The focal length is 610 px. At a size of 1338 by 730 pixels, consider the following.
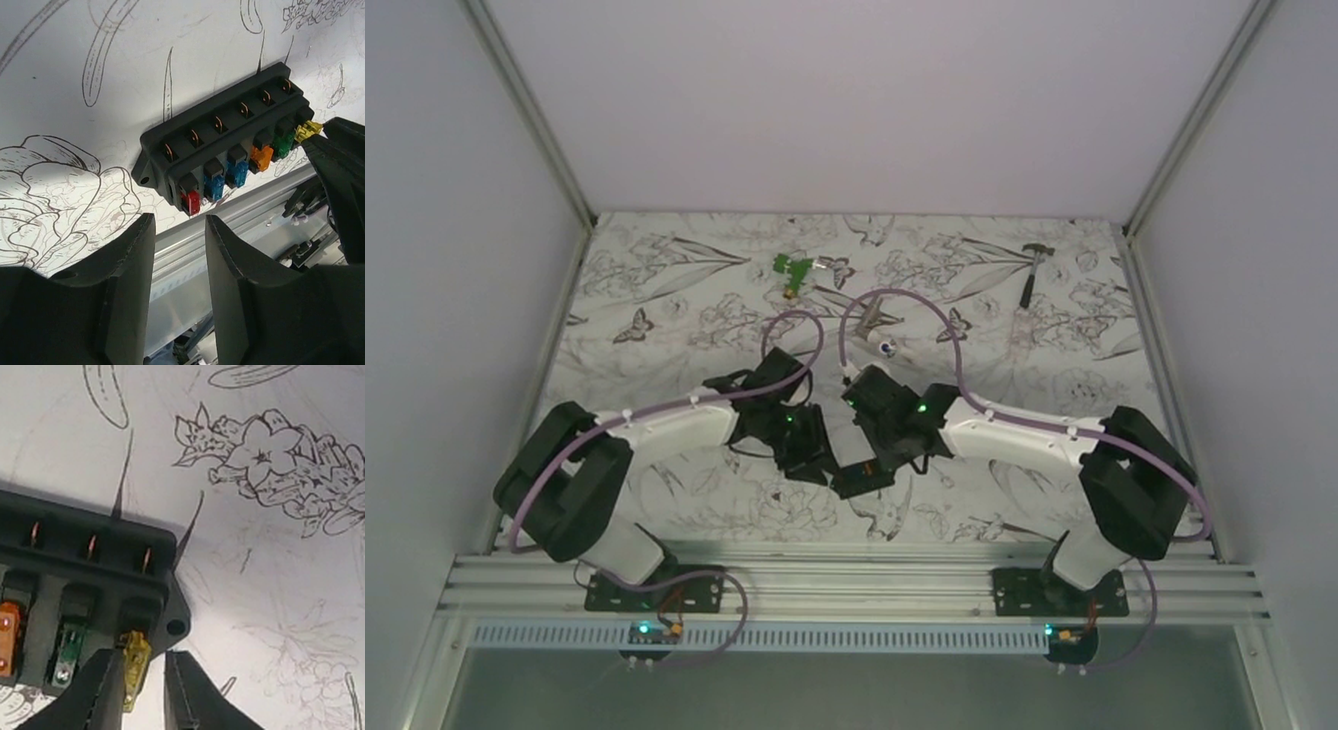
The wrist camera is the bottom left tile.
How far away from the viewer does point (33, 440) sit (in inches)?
6.54

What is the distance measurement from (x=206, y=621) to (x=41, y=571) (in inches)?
2.25

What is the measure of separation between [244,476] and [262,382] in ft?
0.082

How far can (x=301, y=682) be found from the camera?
0.199 m

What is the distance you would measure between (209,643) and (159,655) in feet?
0.053

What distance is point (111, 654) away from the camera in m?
0.134

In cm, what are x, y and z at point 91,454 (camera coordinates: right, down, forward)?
(-2.5, -2.5, 16.8)

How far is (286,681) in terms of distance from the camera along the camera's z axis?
19.8cm

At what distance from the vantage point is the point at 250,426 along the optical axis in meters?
0.168

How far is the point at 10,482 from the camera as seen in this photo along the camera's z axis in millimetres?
170

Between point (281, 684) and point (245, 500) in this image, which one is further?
point (281, 684)

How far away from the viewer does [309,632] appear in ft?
0.630

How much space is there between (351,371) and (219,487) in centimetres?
4.5

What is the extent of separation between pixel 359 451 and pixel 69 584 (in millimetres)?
86

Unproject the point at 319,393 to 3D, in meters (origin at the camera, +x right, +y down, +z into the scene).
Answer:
(0.036, -0.040, 0.166)

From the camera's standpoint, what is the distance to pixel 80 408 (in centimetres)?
16.4

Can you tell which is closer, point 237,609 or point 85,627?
point 85,627

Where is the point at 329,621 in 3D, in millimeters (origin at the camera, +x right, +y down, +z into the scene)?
(45, 23, 191)

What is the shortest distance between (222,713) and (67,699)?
2.7cm

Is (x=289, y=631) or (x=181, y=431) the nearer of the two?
(x=181, y=431)

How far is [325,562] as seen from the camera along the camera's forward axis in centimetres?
18.3
